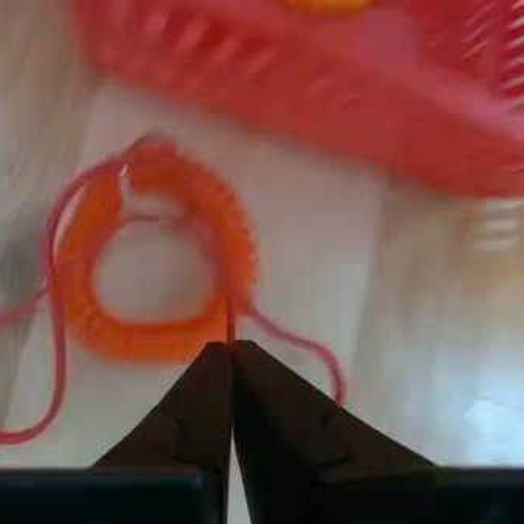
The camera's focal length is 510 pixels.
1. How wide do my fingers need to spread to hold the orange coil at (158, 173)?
The orange coil at (158, 173): about 0.046 metres.
